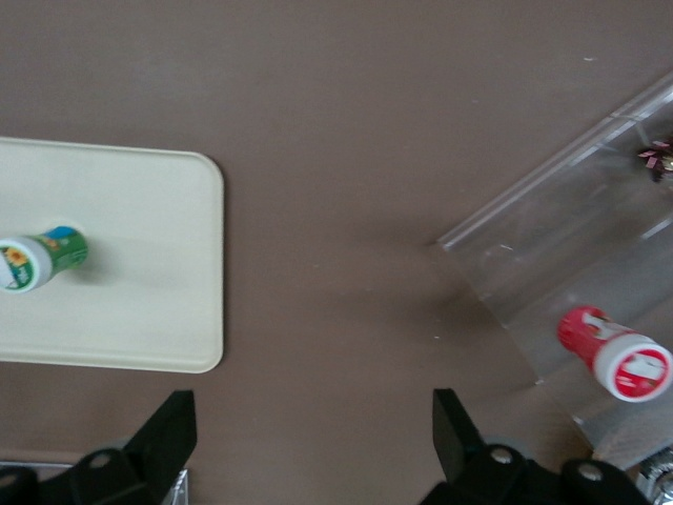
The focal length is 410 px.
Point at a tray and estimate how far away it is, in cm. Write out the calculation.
Pixel: (158, 316)
Edges: (111, 368), (112, 147)
Size in the image = √((112 - 111)² + (368 - 147)²) = 221 px
Physical size ≈ 27.1 cm
Distance from the camera = focal length × physical size / size in the image = 410 × 27.1 / 221 = 50.3 cm
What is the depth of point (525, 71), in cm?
42.6
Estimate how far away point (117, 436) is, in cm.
53.6
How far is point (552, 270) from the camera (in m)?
0.48
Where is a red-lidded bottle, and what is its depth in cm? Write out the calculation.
Pixel: (614, 357)
Edges: (597, 380), (630, 330)
Size in the image = √((630 - 597)² + (380 - 330)²) = 60 px
Physical size ≈ 5.1 cm
Distance from the camera = focal length × physical size / size in the image = 410 × 5.1 / 60 = 34.9 cm
